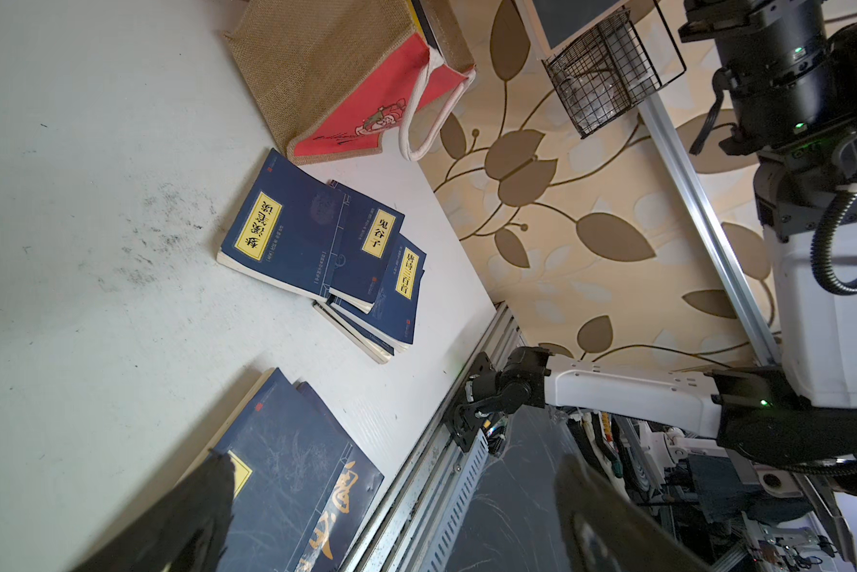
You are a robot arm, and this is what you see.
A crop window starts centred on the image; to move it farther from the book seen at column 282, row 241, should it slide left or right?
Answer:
Right
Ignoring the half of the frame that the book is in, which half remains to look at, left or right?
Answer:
Right
